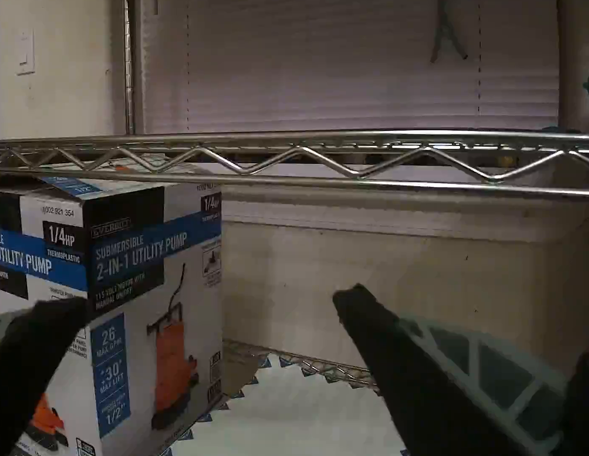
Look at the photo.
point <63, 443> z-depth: 39.5 cm
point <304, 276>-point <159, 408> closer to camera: point <159, 408>
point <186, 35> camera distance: 84.9 cm
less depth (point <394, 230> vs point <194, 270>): point <194, 270>
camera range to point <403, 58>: 72.3 cm
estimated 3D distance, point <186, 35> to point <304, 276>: 57.9 cm
